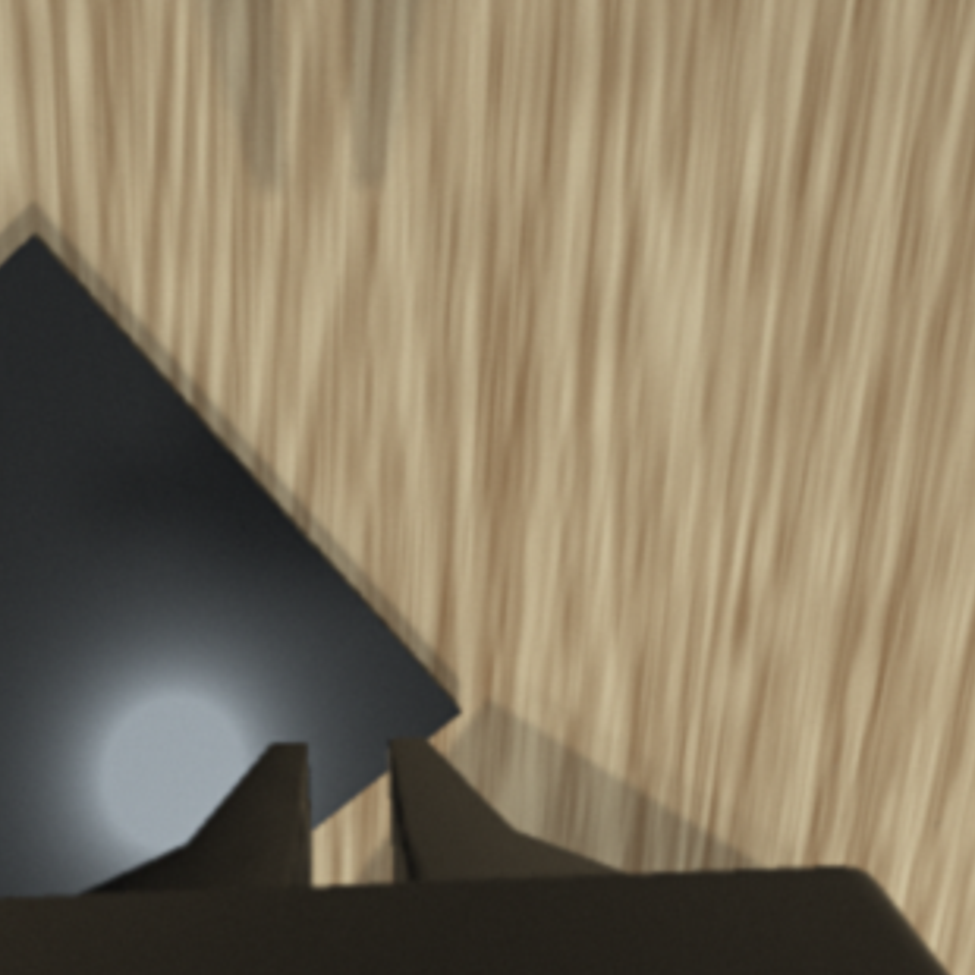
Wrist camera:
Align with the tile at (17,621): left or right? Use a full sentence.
With respect to the fingers, the tile at (17,621) is located on the left.
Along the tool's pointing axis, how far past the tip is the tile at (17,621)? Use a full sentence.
The gripper's remaining advance to be level with the tile at (17,621) is 6.2 centimetres.
